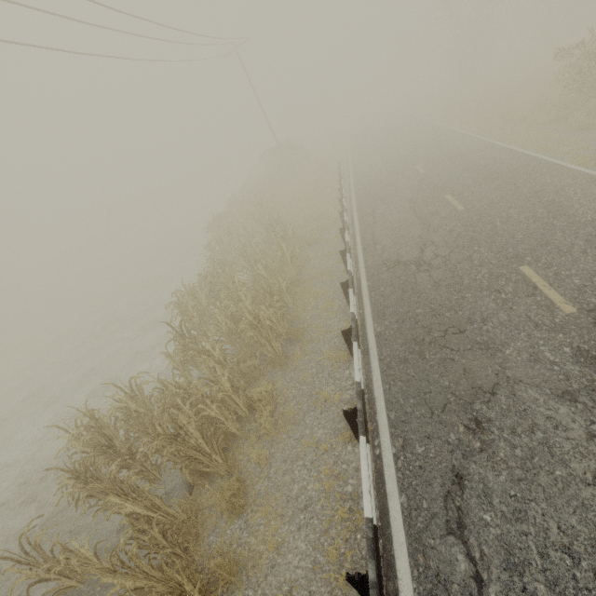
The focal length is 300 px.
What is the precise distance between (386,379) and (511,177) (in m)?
9.72

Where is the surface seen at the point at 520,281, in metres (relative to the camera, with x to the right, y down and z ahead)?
(4.84, -0.35, 6.49)

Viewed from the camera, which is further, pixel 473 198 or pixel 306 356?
pixel 473 198

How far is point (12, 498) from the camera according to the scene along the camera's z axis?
327 inches

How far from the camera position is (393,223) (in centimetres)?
1166

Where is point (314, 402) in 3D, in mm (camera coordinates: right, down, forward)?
(347, 2233, 6352)

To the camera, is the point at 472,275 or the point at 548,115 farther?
the point at 548,115

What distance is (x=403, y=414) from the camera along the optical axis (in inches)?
205

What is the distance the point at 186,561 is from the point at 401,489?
343 centimetres

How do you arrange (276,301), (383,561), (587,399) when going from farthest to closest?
(276,301) → (587,399) → (383,561)

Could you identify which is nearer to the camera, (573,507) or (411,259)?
(573,507)

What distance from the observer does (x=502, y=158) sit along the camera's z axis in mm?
12578

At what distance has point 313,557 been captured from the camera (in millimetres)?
4230

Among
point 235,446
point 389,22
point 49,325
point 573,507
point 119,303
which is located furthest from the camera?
point 389,22

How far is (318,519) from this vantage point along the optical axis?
4598 millimetres

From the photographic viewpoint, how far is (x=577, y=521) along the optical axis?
3.31 metres

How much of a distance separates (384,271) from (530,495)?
6398 millimetres

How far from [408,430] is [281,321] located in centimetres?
448

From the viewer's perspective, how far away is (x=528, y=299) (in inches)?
237

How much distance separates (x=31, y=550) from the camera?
661 centimetres

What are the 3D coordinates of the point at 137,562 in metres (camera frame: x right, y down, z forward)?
(-2.32, 3.83, 4.31)

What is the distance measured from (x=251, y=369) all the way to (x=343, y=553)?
423 cm
